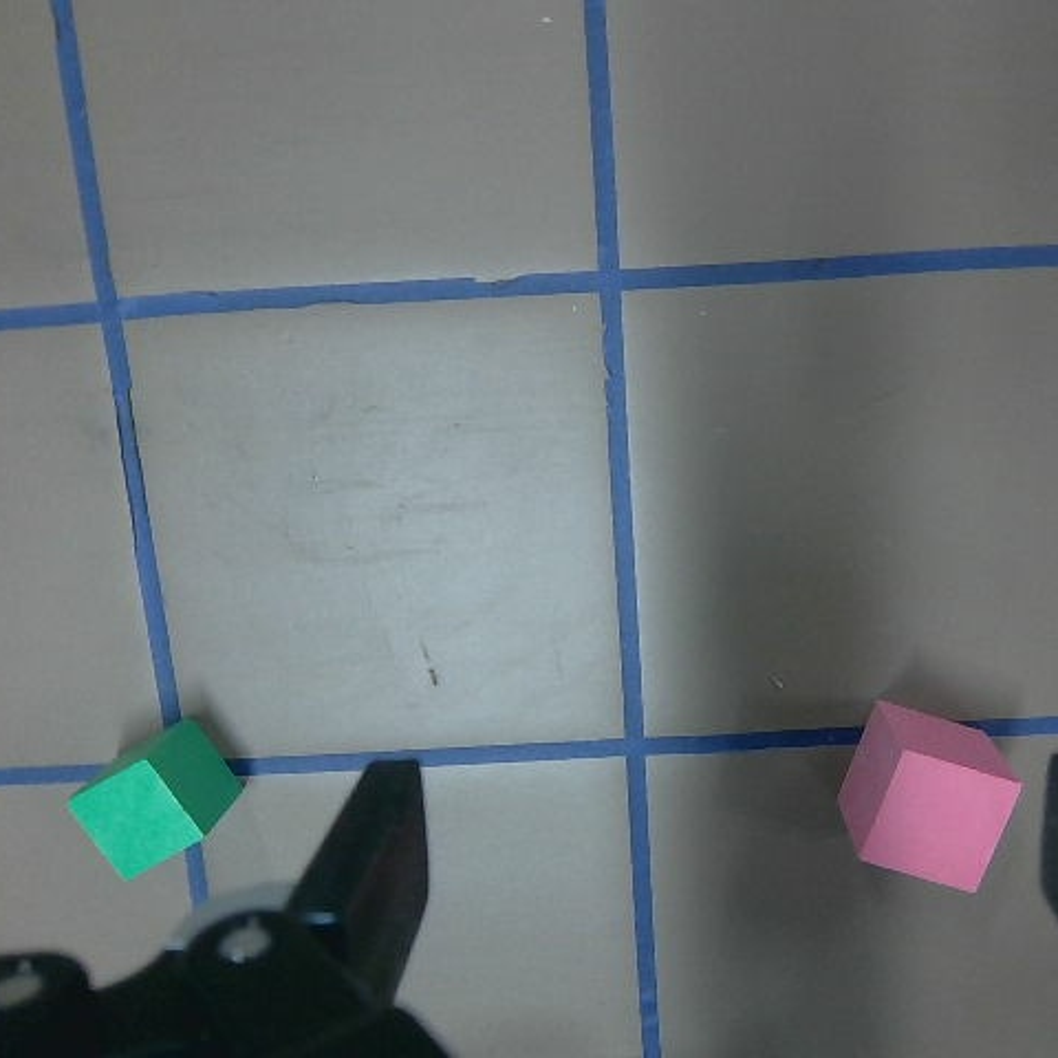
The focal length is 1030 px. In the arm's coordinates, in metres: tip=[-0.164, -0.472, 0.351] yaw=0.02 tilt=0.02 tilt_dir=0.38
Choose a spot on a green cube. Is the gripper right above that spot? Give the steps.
Green cube: pixel (159, 799)
Spot straight below the gripper: (685, 464)
Error right in the image ≈ -0.249 m
Error up in the image ≈ -0.145 m
Image right, in the arm's axes = (cos(yaw), sin(yaw)) = (cos(0.02), sin(0.02)) = (1.000, 0.020)
Image up, in the arm's axes = (-sin(yaw), cos(yaw)) = (-0.020, 1.000)
Move = error right × image right + error up × image up = -0.249 × (1.000, 0.020) + (-0.145) × (-0.020, 1.000) = (-0.246, -0.150) m
Target = tip + move = (-0.164, -0.472) + (-0.246, -0.150) = (-0.410, -0.622) m
Distance to move = √((-0.246)² + (-0.150)²) = 0.288 m
Lined up (within 0.02 m)? 0.288 ≥ 0.02, so no
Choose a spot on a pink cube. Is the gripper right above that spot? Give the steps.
Pink cube: pixel (929, 794)
Spot straight below the gripper: (685, 464)
Error right in the image ≈ 0.107 m
Error up in the image ≈ -0.145 m
Image right, in the arm's axes = (cos(yaw), sin(yaw)) = (cos(0.02), sin(0.02)) = (1.000, 0.020)
Image up, in the arm's axes = (-sin(yaw), cos(yaw)) = (-0.020, 1.000)
Move = error right × image right + error up × image up = 0.107 × (1.000, 0.020) + (-0.145) × (-0.020, 1.000) = (0.110, -0.143) m
Target = tip + move = (-0.164, -0.472) + (0.110, -0.143) = (-0.054, -0.615) m
Distance to move = √(0.110² + (-0.143)²) = 0.180 m
Lined up (within 0.02 m)? 0.180 ≥ 0.02, so no
